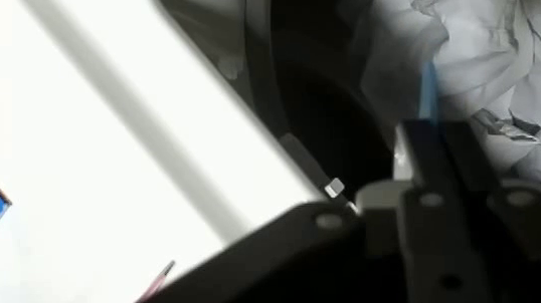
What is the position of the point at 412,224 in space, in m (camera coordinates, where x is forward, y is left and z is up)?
(0.120, -0.023, -0.012)

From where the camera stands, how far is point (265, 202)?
418mm

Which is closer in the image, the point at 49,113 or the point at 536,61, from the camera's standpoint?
the point at 49,113

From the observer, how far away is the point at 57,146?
443 millimetres

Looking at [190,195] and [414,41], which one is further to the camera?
[414,41]

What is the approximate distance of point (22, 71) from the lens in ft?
1.403

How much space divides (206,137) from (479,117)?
522 millimetres

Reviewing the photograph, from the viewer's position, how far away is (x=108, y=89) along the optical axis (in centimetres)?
40.9

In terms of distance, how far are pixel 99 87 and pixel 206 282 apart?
1.040ft

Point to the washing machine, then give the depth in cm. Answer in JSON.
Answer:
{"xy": [60, 141], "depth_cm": 43.9}

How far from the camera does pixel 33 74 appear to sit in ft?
1.389

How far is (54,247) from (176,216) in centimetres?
11.5

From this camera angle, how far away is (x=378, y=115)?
92.2 centimetres

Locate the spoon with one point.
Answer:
(428, 93)

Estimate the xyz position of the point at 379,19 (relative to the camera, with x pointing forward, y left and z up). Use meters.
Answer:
(0.865, -0.130, 0.158)

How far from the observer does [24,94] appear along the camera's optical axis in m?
0.436

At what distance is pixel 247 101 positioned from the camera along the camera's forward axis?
43.1 cm

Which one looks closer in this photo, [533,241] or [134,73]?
[533,241]

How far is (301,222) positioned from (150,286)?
13.73 inches
